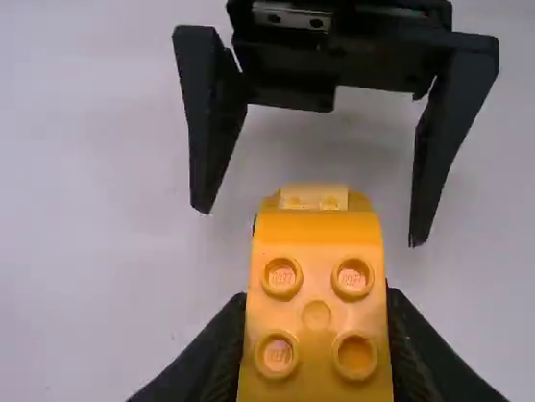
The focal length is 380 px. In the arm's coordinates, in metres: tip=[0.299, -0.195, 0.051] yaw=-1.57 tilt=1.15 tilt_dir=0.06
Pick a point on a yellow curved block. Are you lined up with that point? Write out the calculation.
Yellow curved block: at (317, 297)
Where the gripper would land if lowered straight down: (317, 311)
Error right in the image ≈ 0.001 m
Error up in the image ≈ -0.001 m
Image right, in the arm's axes = (cos(yaw), sin(yaw)) = (cos(-1.57), sin(-1.57)) = (0.001, -1.000)
Image up, in the arm's axes = (-sin(yaw), cos(yaw)) = (1.000, 0.001)
Move = error right × image right + error up × image up = 0.001 × (0.001, -1.000) + (-0.001) × (1.000, 0.001) = (-0.001, -0.001) m
Goal = tip + move = (0.299, -0.195) + (-0.001, -0.001) = (0.298, -0.196) m
Distance to move = √((-0.001)² + (-0.001)²) = 0.001 m
Lined up (within 0.02 m)? 0.001 < 0.02, so yes
